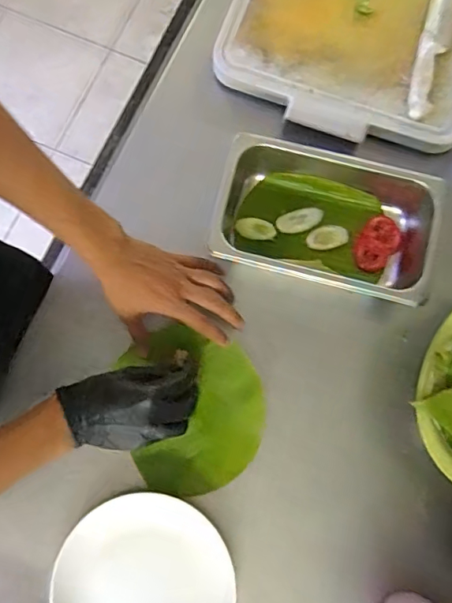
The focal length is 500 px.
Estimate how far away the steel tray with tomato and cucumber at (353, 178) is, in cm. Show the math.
Edges: (219, 191), (435, 244)
Real size ≈ 27.7 cm
Size in the image = √((435 − 219)² + (244 − 191)²) = 222 px
Depth = focal length × real size / size in the image = 500 × 27.7 / 222 = 62.4 cm
